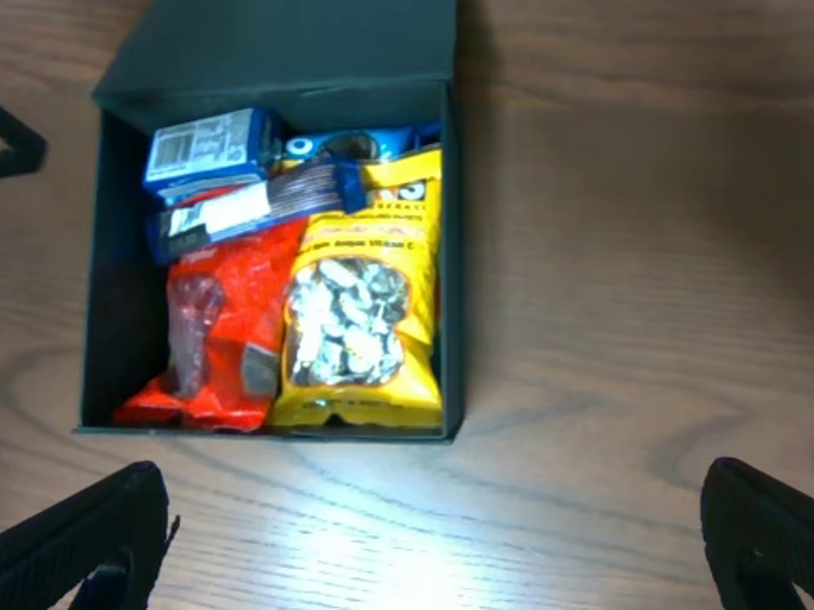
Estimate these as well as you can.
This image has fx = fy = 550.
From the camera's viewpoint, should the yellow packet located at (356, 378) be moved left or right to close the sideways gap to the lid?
Left.
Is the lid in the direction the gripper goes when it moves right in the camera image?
No.
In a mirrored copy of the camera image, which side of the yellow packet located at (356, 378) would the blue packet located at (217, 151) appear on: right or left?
Right.
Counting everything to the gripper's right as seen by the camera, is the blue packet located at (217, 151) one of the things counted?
No.
